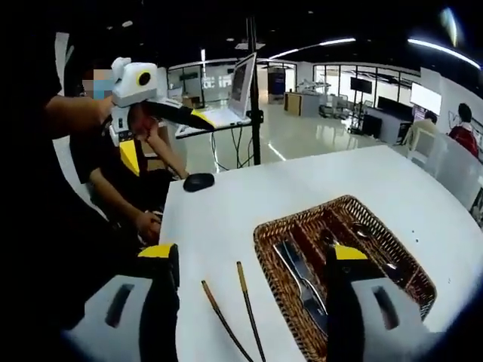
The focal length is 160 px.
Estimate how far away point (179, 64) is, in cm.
486.4
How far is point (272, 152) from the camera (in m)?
2.563
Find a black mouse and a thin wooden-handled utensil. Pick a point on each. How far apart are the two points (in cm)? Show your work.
Black mouse: pixel (197, 181), depth ≈ 45.9 cm
Thin wooden-handled utensil: pixel (238, 263), depth ≈ 26.3 cm
Difference in the image plane ≈ 20.1 cm
Depth difference = 45.9 - 26.3 = 19.6 cm
Distance = sqrt(difference in the image plane^2 + depth difference^2) = sqrt(20.1^2 + 19.6^2) = 28.1 cm
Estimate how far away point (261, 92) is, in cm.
601.1
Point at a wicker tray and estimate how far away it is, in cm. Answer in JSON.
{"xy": [333, 216], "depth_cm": 29.3}
